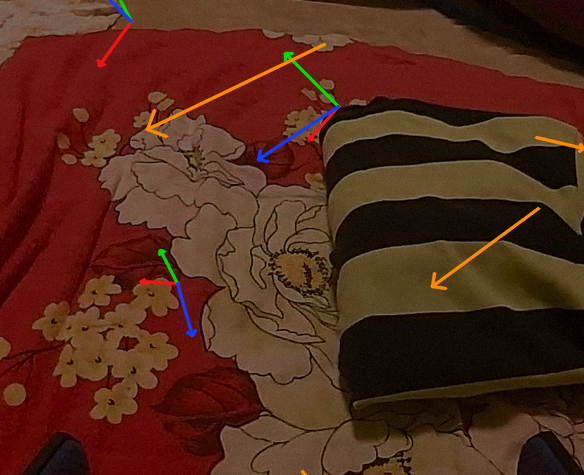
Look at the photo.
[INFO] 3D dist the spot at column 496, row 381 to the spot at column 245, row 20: 24.5 inches
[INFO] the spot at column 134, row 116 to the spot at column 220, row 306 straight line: 9.1 inches
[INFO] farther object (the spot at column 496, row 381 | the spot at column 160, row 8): the spot at column 160, row 8
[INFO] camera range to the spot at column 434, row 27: 32.0 inches
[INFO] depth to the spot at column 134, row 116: 18.1 inches
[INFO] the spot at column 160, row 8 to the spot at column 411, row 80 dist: 15.7 inches
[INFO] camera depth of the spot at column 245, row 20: 28.1 inches
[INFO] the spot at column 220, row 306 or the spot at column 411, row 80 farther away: the spot at column 411, row 80
